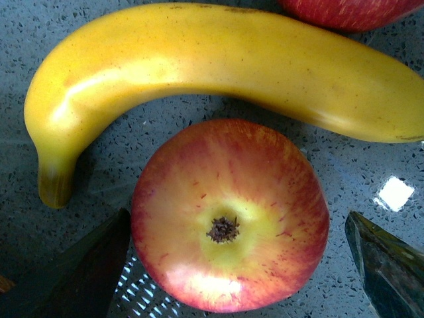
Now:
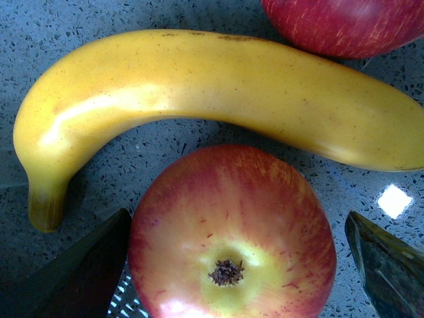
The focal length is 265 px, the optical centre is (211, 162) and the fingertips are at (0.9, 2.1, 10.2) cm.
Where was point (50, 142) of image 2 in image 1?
[61, 116]
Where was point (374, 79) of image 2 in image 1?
[376, 51]
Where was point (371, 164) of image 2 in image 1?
[373, 134]
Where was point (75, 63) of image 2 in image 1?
[85, 36]
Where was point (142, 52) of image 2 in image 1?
[151, 25]
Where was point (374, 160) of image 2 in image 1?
[375, 129]
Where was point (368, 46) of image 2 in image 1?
[370, 14]
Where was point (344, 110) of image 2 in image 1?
[347, 79]
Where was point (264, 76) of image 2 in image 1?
[270, 46]
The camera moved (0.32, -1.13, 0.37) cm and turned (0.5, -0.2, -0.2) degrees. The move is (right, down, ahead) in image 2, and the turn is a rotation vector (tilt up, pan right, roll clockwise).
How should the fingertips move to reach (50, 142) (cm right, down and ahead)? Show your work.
Same point in image 1: (61, 116)
Lens distortion: small
Without the rotation = (61, 116) rotated by (-0.5, 0.2, 0.2) degrees = (63, 118)
Shift in y = 118 − 142 = -24 px
Pixels from centre = 118 − 162 = -44 px
Depth = (focal length × move down − pixels from centre × move ahead) ÷ shift = (265 × (-1.13) − (-44) × 0.37) ÷ (-24) = (-299.45 − (-16.28)) ÷ (-24) = -283.17 ÷ (-24) = 11.8 cm
Right of the camera = (x − centre x) × depth ÷ focal length = (50 − 211) × 11.8 ÷ 265 = -7.2 cm
Down from the camera = (y − centre y) × depth ÷ focal length = (142 − 162) × 11.8 ÷ 265 = -0.9 cm
Offset = (right, down, depth) − fingertips = (-7.2, -0.9, 11.8) − (0.9, 2.1, 10.2) = (-8.1, -3.0, 1.6) cm
Is that point where the fingertips would close? no
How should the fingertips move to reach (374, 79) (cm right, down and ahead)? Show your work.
Same point in image 1: (376, 51)
Lens distortion: small
Without the rotation = (376, 51) rotated by (-0.5, 0.2, 0.2) degrees = (377, 54)
Shift in y = 54 − 79 = -25 px
Pixels from centre = 54 − 162 = -108 px
Depth = (focal length × move down − pixels from centre × move ahead) ÷ shift = (265 × (-1.13) − (-108) × 0.37) ÷ (-25) = (-299.45 − (-39.96)) ÷ (-25) = -259.49 ÷ (-25) = 10.4 cm
Right of the camera = (x − centre x) × depth ÷ focal length = (374 − 211) × 10.4 ÷ 265 = 6.4 cm
Down from the camera = (y − centre y) × depth ÷ focal length = (79 − 162) × 10.4 ÷ 265 = -3.3 cm
Offset = (right, down, depth) − fingertips = (6.4, -3.3, 10.4) − (0.9, 2.1, 10.2) = (5.5, -5.4, 0.2) cm
Is that point where the fingertips would close? no
